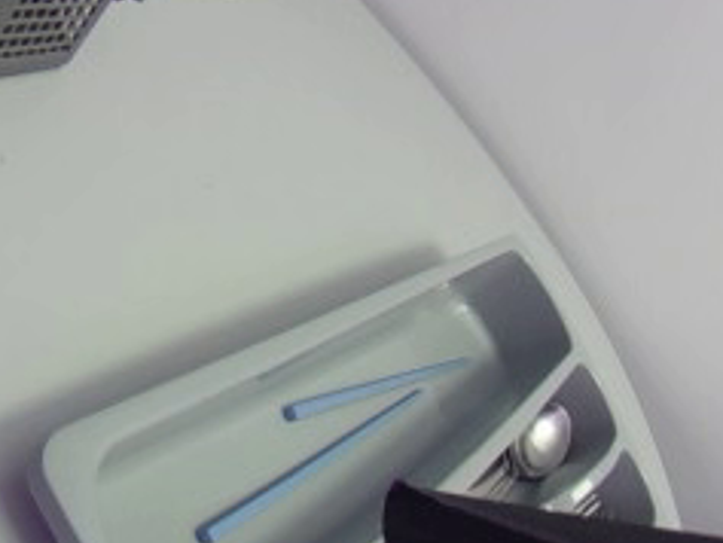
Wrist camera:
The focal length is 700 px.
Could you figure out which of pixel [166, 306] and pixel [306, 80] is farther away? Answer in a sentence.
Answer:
Between pixel [166, 306] and pixel [306, 80], the one lying at greater depth is pixel [306, 80].
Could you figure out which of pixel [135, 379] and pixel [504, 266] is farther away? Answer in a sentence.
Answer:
Between pixel [135, 379] and pixel [504, 266], the one lying at greater depth is pixel [504, 266].
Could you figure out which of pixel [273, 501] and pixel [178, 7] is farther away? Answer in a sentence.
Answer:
Between pixel [273, 501] and pixel [178, 7], the one lying at greater depth is pixel [178, 7].
